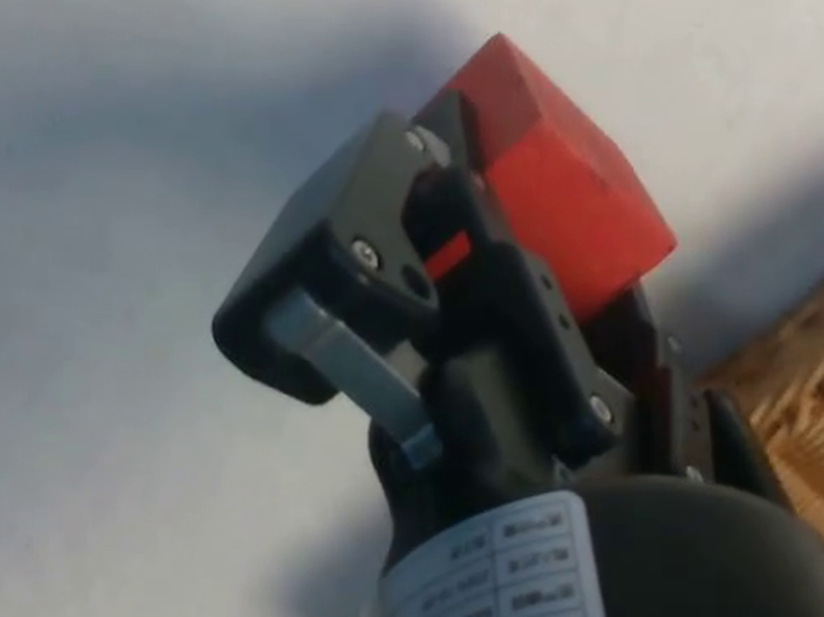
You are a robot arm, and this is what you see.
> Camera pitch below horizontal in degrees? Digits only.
52
